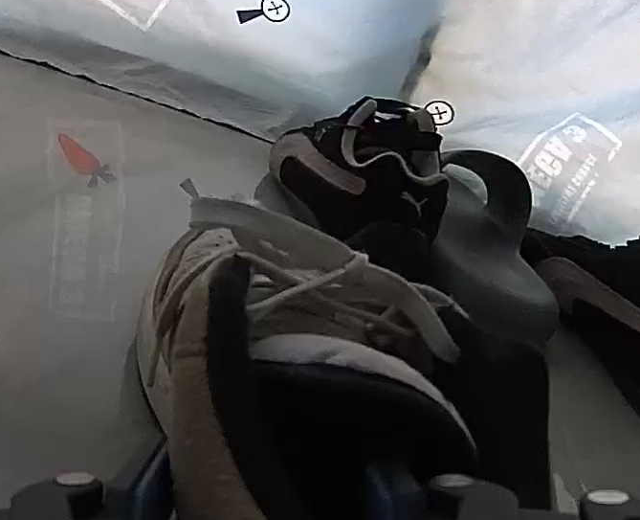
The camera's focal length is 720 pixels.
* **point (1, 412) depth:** 0.218 metres.
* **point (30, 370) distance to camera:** 0.242 metres.
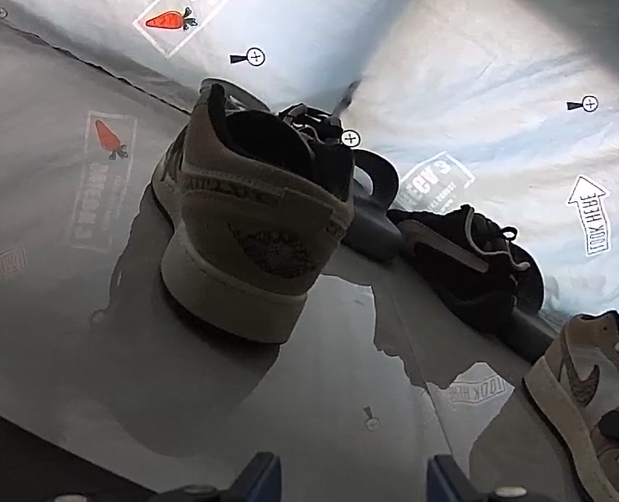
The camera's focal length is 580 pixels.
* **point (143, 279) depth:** 0.278 metres.
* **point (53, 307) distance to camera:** 0.215 metres.
